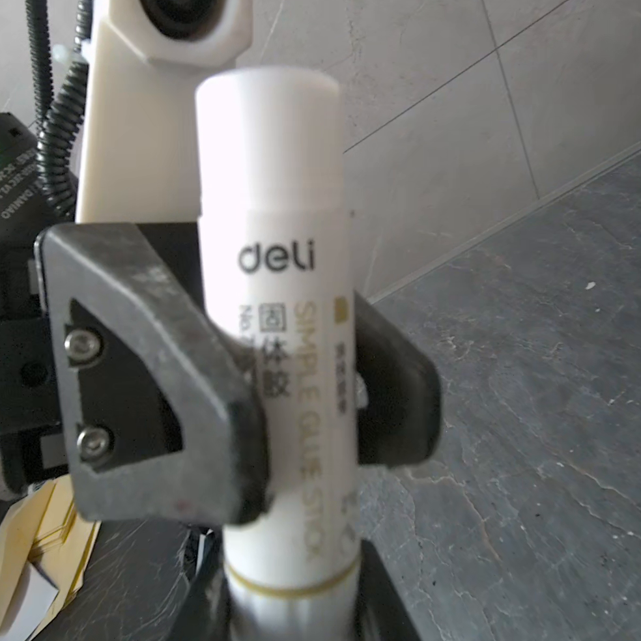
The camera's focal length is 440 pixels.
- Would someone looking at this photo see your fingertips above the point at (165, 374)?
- no
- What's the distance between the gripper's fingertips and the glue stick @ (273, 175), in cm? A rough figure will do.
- ~8cm
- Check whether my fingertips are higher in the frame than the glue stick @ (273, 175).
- no
